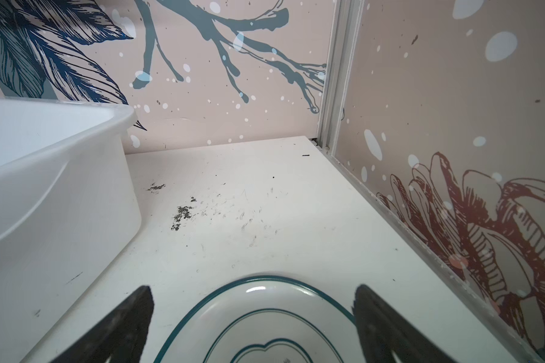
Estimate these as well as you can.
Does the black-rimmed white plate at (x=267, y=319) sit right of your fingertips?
Yep.

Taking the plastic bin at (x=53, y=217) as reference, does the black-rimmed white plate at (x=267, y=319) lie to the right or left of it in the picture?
Right.

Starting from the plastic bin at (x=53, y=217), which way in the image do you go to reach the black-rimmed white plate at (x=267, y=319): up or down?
Down.

